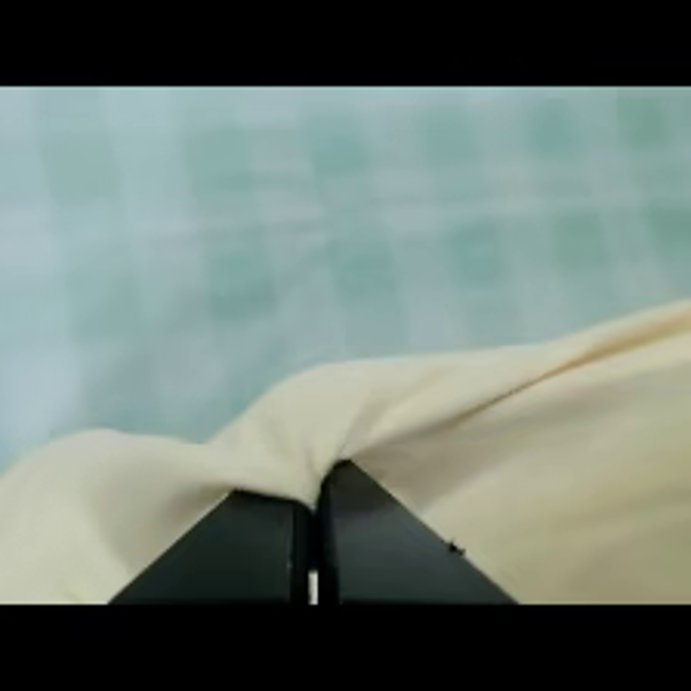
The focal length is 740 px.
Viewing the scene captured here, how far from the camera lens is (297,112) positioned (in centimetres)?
46.4

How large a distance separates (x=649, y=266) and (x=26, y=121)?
0.407 m

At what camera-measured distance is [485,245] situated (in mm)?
478

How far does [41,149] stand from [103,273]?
80 millimetres

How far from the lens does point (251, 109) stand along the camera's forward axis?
0.457 m

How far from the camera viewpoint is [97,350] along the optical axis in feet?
1.334

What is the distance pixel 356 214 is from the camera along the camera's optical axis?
46.1 centimetres

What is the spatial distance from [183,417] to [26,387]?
0.084 m

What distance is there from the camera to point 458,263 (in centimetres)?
47.1

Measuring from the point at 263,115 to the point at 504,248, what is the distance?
0.573 ft

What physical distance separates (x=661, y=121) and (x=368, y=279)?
0.258m

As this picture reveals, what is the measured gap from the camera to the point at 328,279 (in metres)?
0.448

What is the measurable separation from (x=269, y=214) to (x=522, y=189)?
0.568ft

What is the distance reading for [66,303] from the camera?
0.408 metres

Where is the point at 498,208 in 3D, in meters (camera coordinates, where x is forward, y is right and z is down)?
(0.486, 0.115, -0.098)

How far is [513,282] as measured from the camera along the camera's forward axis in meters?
0.478

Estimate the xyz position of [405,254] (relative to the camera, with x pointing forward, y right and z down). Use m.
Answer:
(0.463, 0.052, -0.064)

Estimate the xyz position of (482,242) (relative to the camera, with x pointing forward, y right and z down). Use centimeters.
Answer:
(47.8, 10.4, -7.4)
